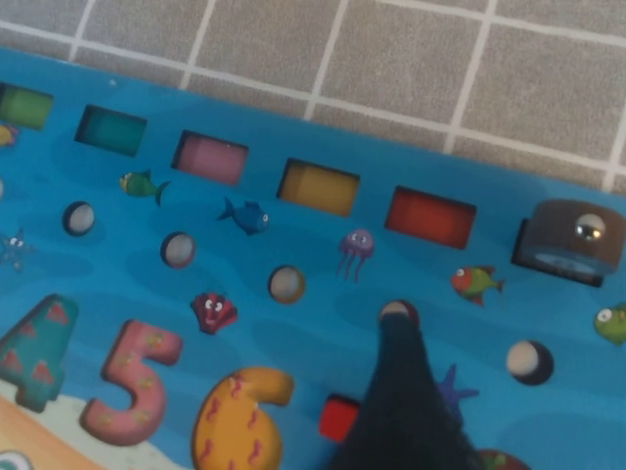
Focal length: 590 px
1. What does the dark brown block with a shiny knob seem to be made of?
It seems to be made of painted wood with a metal knob.
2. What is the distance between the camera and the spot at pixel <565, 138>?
around 18.7 cm
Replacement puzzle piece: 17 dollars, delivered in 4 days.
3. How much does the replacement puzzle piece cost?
The replacement puzzle piece costs 17 dollars.
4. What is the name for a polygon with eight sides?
An octagon
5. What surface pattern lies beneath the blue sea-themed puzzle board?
Grey with white grid lines
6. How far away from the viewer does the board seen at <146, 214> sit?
around 20.5 cm
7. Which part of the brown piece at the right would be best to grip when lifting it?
Its shiny round knob
